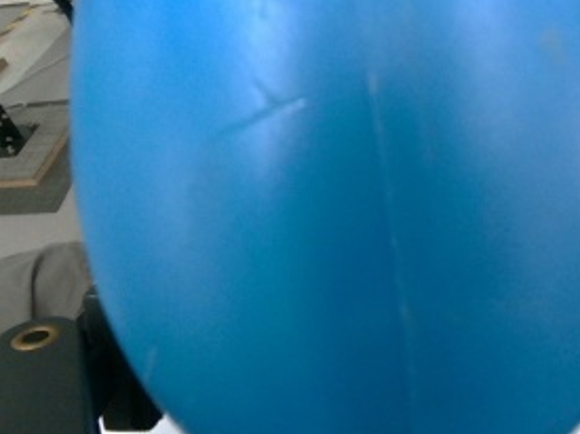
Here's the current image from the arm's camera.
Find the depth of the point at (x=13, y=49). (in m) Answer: Roughly 2.087 m
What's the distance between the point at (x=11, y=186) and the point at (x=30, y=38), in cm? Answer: Roughly 113.6 cm
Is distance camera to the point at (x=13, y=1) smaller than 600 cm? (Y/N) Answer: Y
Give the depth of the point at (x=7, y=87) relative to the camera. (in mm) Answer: Roughly 1819 mm
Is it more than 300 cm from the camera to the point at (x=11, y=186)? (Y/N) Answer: N
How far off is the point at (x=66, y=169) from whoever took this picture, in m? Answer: Roughly 1.402 m
